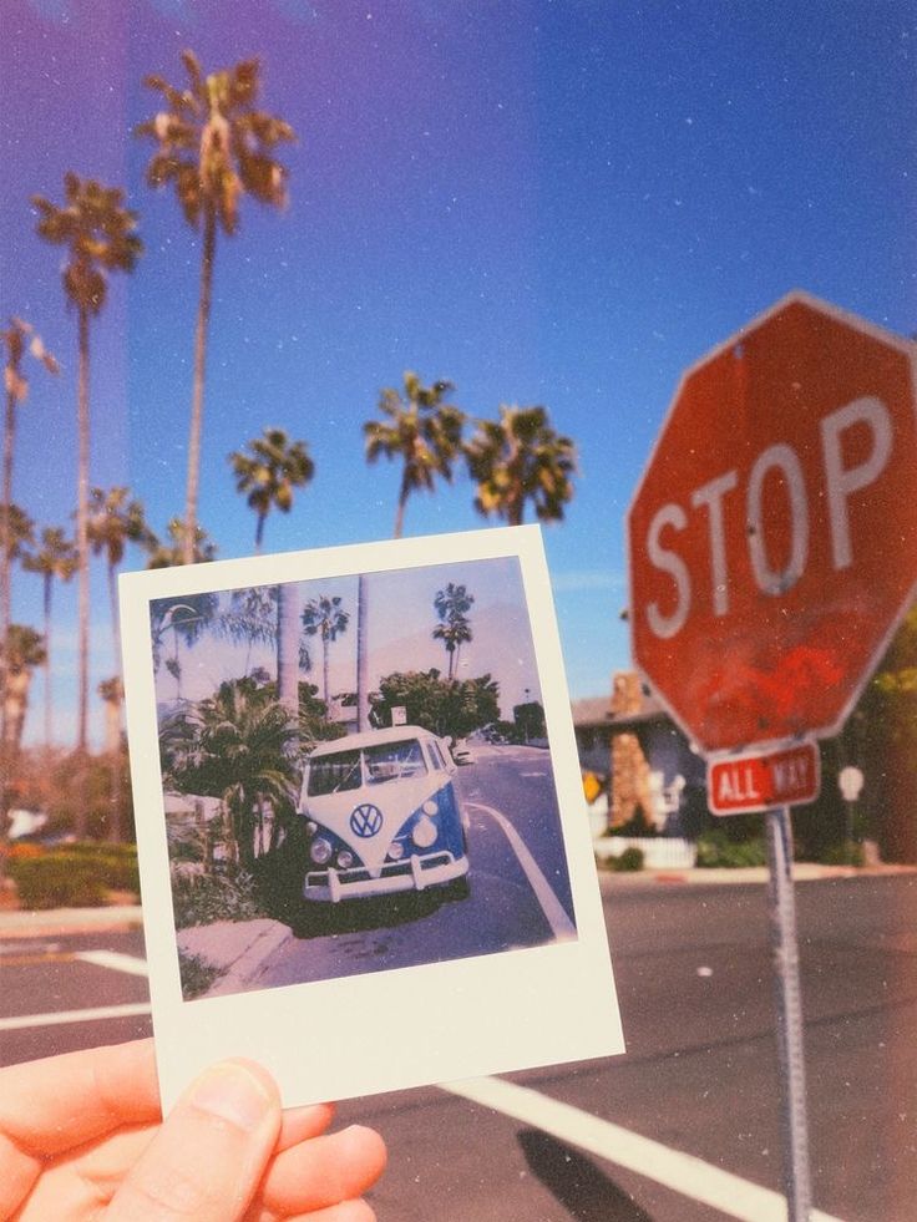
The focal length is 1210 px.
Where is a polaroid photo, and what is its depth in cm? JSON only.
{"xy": [365, 816], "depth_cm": 24.1}
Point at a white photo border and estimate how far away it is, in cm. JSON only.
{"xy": [394, 999], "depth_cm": 23.7}
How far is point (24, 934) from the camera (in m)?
0.331
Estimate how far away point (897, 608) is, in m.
0.265
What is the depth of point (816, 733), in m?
0.264
